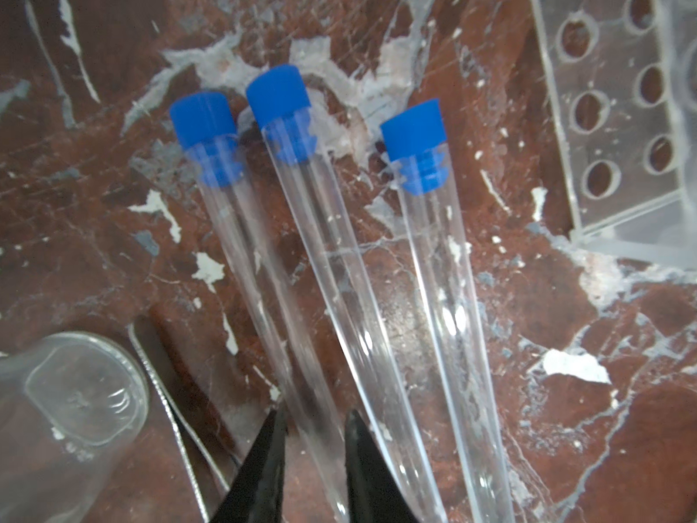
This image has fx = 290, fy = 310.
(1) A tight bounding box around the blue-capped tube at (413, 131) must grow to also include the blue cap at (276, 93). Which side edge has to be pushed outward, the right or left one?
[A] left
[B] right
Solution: [A]
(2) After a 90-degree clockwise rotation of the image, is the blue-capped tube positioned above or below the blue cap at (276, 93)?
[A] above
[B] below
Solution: [B]
